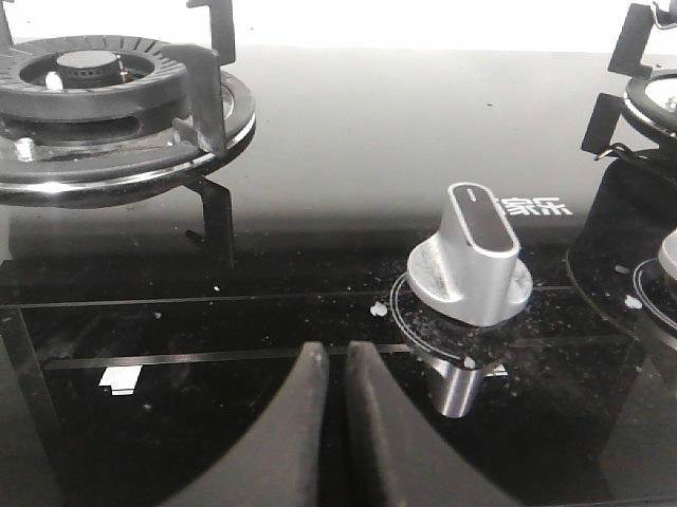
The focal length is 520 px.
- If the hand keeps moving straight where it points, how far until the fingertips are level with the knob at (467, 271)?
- 52 millimeters.
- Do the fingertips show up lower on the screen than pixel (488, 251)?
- Yep.
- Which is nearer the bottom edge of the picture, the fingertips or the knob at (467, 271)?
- The fingertips.
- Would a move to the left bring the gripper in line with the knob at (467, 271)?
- Nope.
